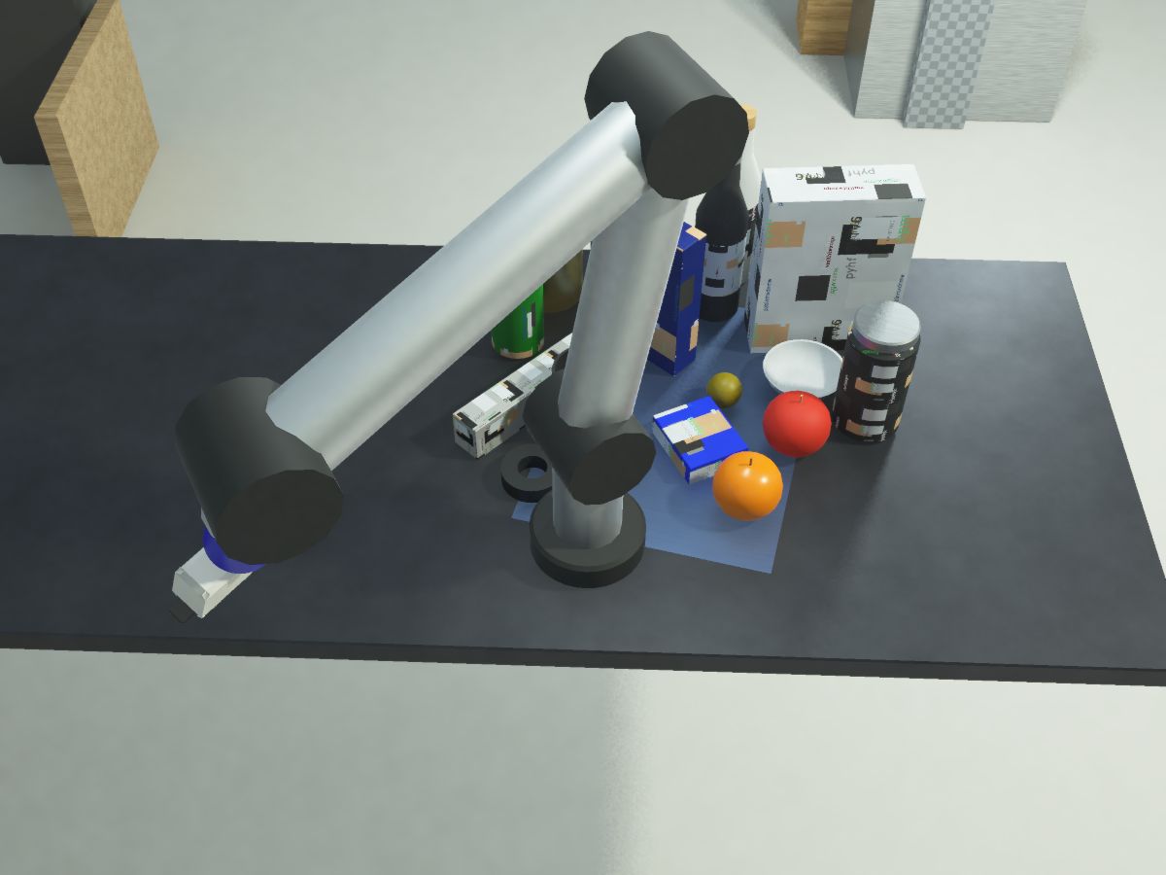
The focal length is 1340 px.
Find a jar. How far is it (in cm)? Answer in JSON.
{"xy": [875, 370], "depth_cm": 138.5}
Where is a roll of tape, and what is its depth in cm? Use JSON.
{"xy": [522, 483], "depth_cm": 140.5}
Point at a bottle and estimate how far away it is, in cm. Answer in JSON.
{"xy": [723, 246], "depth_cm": 151.6}
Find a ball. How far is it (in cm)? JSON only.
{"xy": [724, 390], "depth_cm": 147.7}
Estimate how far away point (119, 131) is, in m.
2.951
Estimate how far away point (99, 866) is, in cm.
200.0
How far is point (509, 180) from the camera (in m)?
3.134
